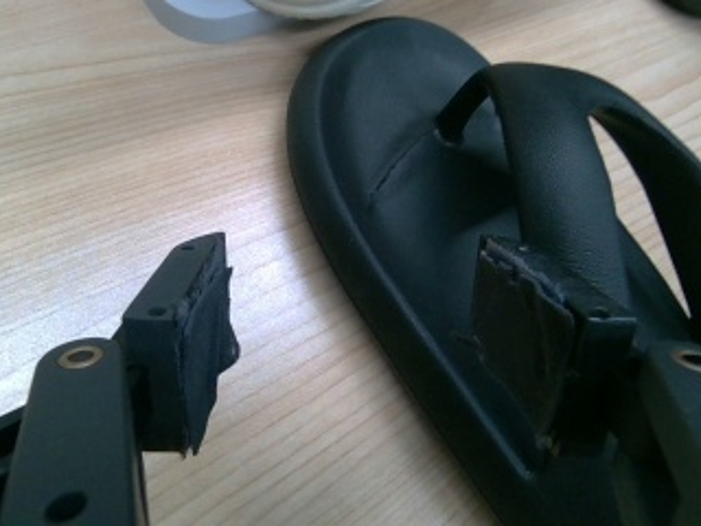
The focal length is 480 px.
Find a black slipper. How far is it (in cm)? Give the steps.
Position in the image: (428, 204)
Endpoints: (381, 342), (678, 144)
Apparent span = √((678 - 381)² + (342 - 144)²) = 357 px
Actual span ≈ 11.6 cm
Depth = focal length × actual span / apparent span = 480 × 11.6 / 357 = 15.6 cm
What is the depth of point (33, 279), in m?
0.140
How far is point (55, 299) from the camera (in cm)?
14.0
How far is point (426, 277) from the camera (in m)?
0.156
